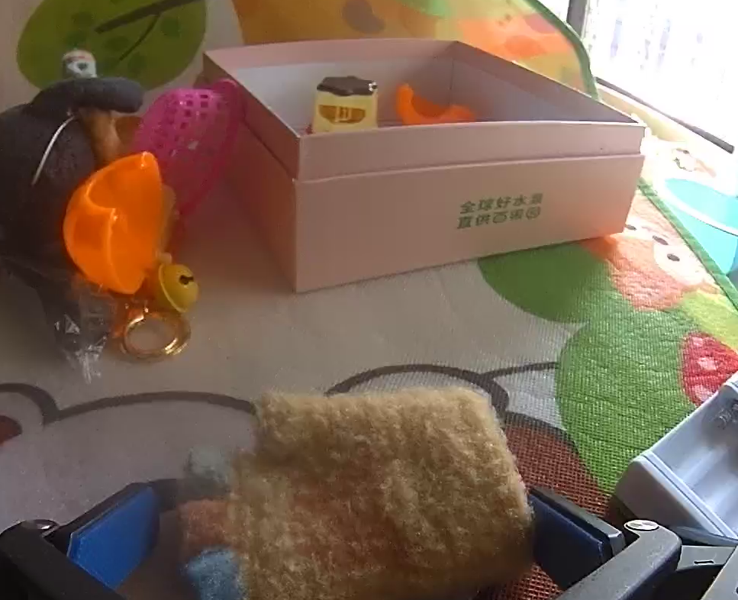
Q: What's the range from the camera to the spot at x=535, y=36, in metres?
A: 0.495 m.
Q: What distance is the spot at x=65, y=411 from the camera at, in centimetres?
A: Roughly 17.2 cm from the viewpoint.
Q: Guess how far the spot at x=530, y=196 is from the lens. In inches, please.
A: Approximately 10.1 in.
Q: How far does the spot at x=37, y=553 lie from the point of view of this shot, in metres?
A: About 0.073 m from the camera.
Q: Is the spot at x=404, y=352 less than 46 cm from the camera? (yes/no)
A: Yes
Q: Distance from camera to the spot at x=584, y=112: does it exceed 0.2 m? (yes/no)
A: Yes
